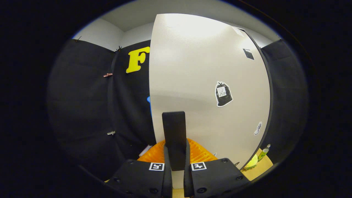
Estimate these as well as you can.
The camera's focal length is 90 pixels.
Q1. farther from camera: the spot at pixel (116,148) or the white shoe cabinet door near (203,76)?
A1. It's the spot at pixel (116,148).

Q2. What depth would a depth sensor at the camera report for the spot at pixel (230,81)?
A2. Roughly 16.6cm.

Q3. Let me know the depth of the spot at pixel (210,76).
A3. I'd say 16.8cm.

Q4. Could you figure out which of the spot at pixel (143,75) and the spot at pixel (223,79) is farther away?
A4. It would be the spot at pixel (143,75).

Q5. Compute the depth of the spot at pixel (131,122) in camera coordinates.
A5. 70.2cm from the camera.

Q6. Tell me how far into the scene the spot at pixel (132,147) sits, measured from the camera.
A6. About 69.4cm from the camera.

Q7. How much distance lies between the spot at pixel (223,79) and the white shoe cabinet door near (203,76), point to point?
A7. Somewhere around 4.4cm.

